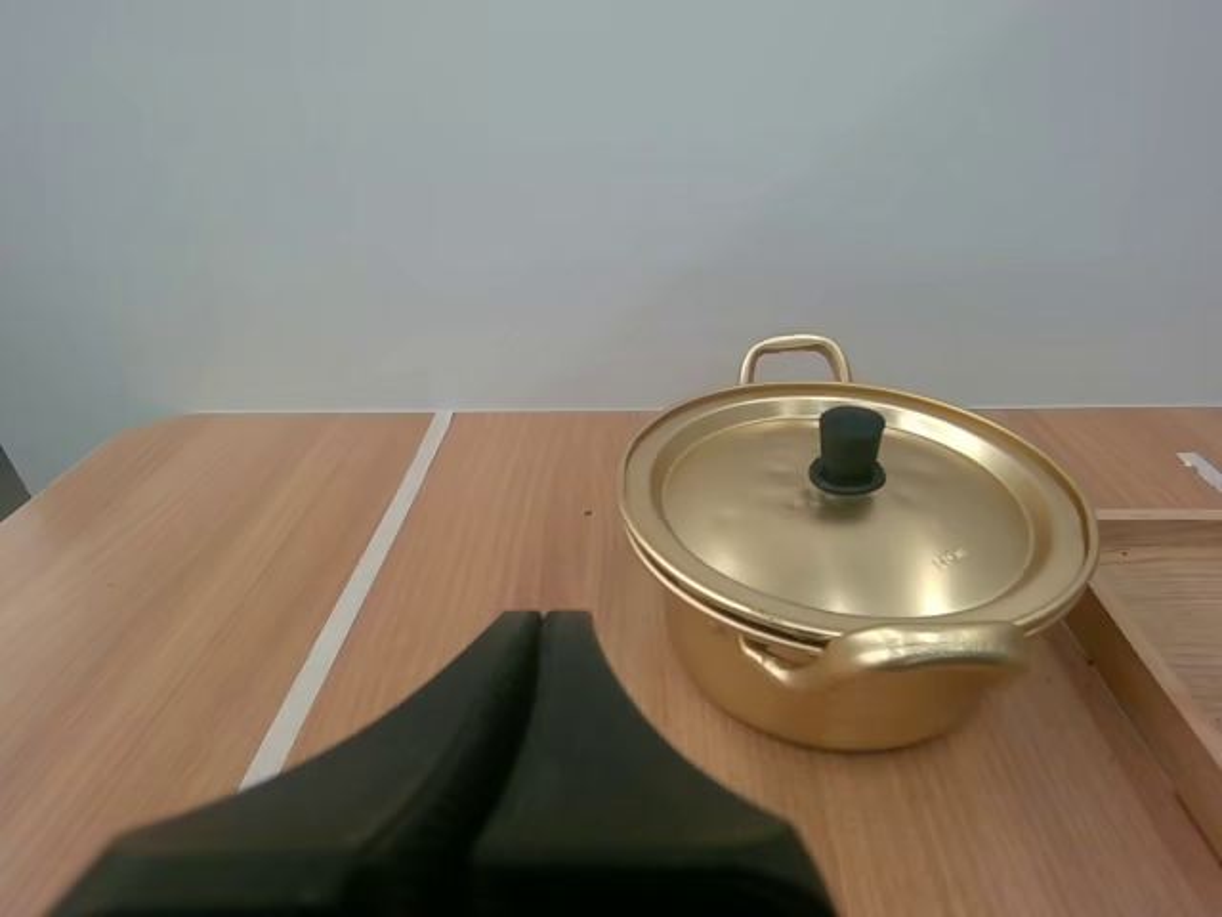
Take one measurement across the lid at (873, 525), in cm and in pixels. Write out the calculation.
True size ~ 16.9 cm
Opposite edges: (659, 417), (1054, 617)
Size in pixels = sqrt((1054 - 659)**2 + (617 - 417)**2) = 443 px
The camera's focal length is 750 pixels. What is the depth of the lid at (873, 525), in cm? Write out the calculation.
Distance = focal length * true size / size in pixels = 750 * 16.9 / 443 = 28.6 cm
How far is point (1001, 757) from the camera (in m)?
0.26
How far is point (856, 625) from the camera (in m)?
0.21
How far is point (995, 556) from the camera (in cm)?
24.5
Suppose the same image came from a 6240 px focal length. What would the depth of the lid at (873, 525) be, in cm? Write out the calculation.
Distance = focal length * true size / size in pixels = 6240 * 16.9 / 443 = 238.0 cm
